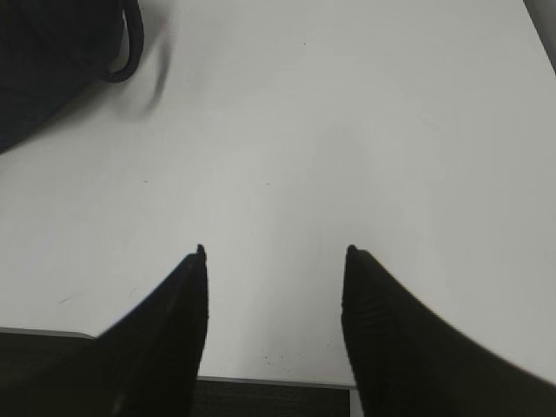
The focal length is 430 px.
To face the loop handle located at [131, 48] head-on, the hand should translate 12.8 cm to the left and 3.0 cm up.
Projected onto the approach axis, the distance from the fingertips to the loop handle located at [131, 48] comes to 32.4 cm.
